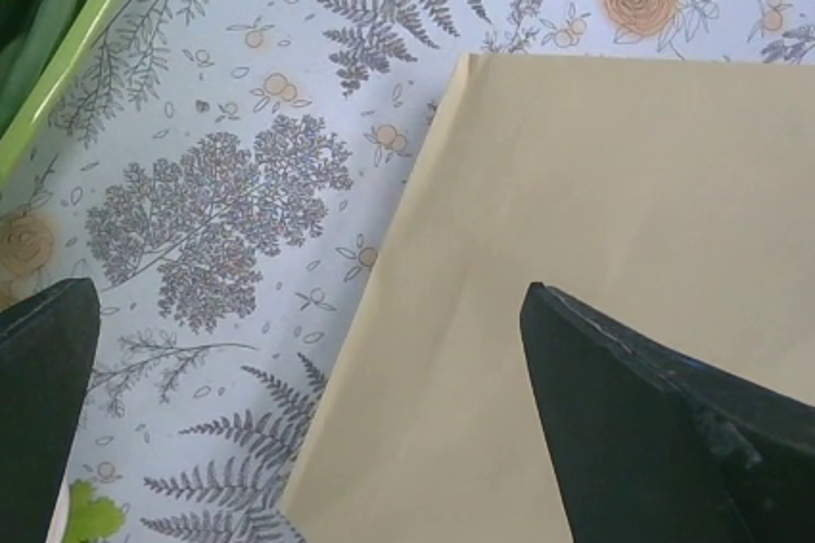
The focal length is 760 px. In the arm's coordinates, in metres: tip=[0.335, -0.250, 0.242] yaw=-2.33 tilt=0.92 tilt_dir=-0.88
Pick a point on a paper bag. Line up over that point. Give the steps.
Paper bag: at (743, 212)
Where the gripper would land: (247, 261)
Gap right in the image ~ 0.112 m
Gap up in the image ~ 0.019 m
Image right, in the arm's axes = (cos(yaw), sin(yaw)) = (cos(-2.33), sin(-2.33)) = (-0.688, -0.725)
Image up, in the arm's axes = (-sin(yaw), cos(yaw)) = (0.725, -0.688)
Move = gap right * image right + gap up * image up = 0.112 * (-0.688, -0.725) + 0.019 * (0.725, -0.688) = (-0.063, -0.094) m
Target = tip + move = (0.335, -0.250) + (-0.063, -0.094) = (0.272, -0.344) m
Length of the move = sqrt((-0.063)**2 + (-0.094)**2) = 0.113 m
Lined up before the move (within 0.02 m)? 0.113 >= 0.02, so no
